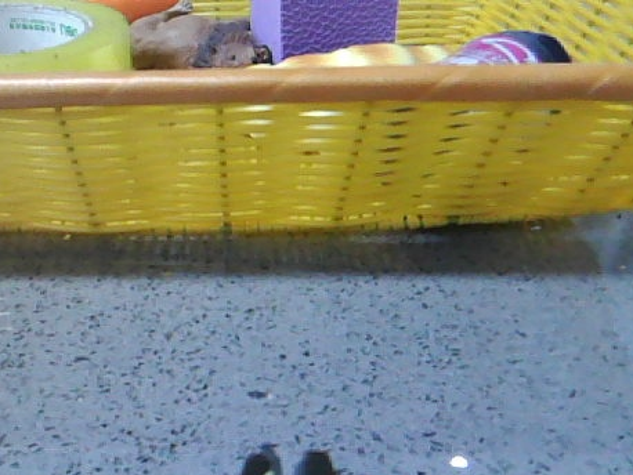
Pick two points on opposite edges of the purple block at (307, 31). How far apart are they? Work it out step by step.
Actual size ~ 7.4 cm
Endpoints: (253, 31), (395, 31)
Size in the image = 395 - 253 = 142 px
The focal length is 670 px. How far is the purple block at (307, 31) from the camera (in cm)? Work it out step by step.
Distance = focal length * actual size / size in the image = 670 * 7.4 / 142 = 34.9 cm
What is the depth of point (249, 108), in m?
0.194
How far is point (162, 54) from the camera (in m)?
0.368
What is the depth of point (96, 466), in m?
0.175
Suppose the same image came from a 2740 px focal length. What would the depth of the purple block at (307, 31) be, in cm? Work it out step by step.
Distance = focal length * actual size / size in the image = 2740 * 7.4 / 142 = 142.8 cm
